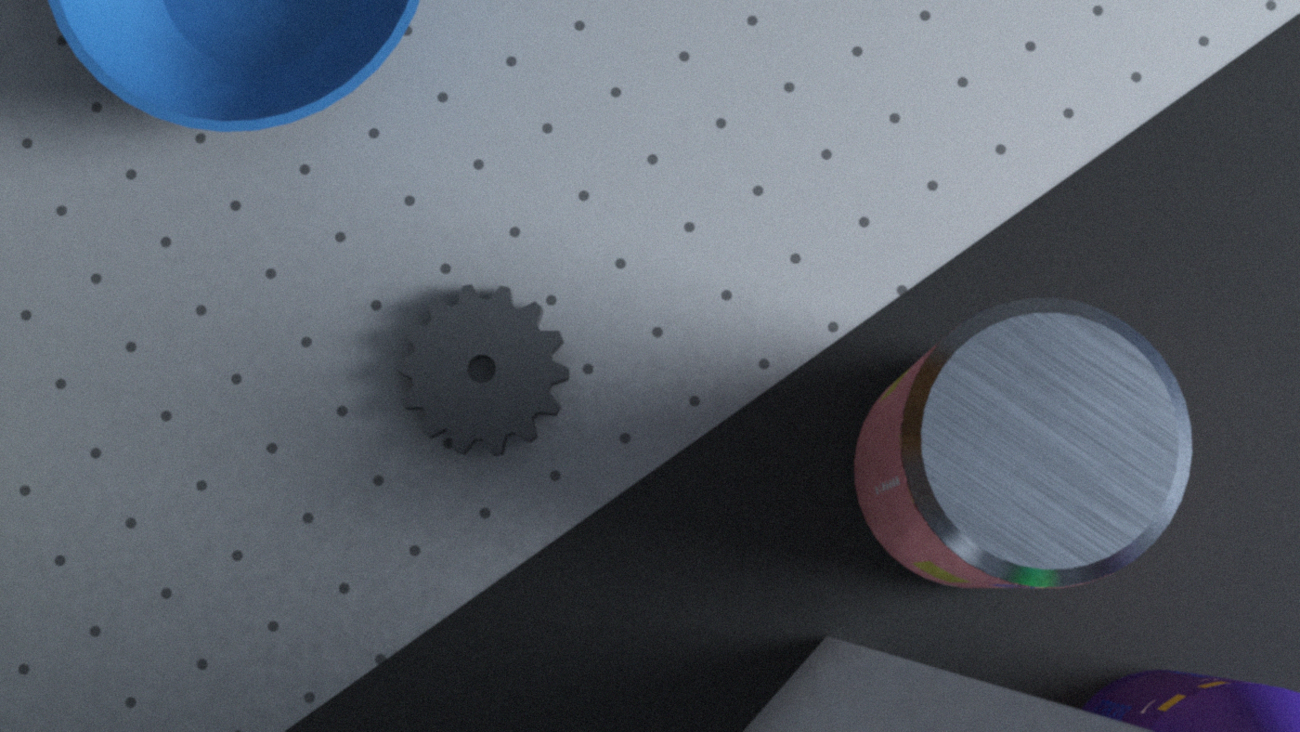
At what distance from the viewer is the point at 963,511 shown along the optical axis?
451 millimetres

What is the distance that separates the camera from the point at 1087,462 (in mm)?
452

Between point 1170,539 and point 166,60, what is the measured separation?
318mm

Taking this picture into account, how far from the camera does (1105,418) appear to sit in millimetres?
453

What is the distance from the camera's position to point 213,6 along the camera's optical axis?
58.6 cm

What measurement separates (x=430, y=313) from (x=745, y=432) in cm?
9.6

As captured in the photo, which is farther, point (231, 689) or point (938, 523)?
point (231, 689)

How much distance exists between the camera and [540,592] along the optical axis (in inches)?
22.47

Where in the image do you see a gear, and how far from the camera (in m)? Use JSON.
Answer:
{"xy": [473, 342], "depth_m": 0.570}

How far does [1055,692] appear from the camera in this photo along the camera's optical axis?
56.7 cm

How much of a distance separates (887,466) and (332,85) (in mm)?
197

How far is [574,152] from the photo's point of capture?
58.5 centimetres

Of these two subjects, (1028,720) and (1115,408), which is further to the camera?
(1115,408)

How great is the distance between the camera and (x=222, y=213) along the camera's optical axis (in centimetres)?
58.4

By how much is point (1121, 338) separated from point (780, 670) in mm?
162

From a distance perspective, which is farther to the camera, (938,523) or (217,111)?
(217,111)

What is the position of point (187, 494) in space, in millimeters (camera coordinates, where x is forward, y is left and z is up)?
(575, 132, -37)

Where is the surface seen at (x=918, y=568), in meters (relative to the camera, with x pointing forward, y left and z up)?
(0.543, -0.073, -0.055)
